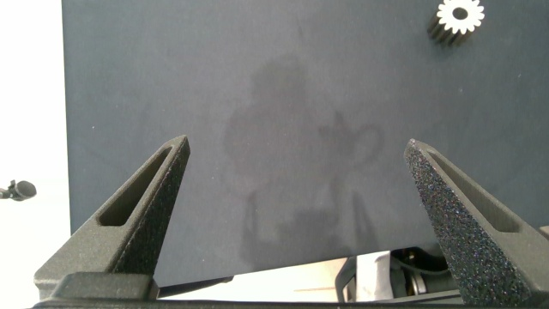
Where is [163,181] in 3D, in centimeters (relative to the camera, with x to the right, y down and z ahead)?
(-3.7, 0.9, 9.4)

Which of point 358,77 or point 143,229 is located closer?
point 143,229

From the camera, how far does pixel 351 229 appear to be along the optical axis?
276 millimetres

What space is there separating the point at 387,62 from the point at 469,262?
0.259 meters

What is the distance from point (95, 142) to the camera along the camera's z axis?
322mm

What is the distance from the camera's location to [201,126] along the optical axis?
1.022 feet

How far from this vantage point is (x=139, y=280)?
0.197 feet

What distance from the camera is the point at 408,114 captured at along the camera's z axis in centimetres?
28.7

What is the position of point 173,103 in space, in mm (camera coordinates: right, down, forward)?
(-116, -58, 319)

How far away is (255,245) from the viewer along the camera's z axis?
0.934 feet

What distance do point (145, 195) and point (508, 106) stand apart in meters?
0.339

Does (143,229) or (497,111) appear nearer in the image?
(143,229)

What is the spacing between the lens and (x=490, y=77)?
0.282 meters

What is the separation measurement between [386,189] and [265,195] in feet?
0.402

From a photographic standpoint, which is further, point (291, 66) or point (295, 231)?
point (291, 66)

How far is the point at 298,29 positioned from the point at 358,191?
0.192 metres

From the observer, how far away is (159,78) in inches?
12.84

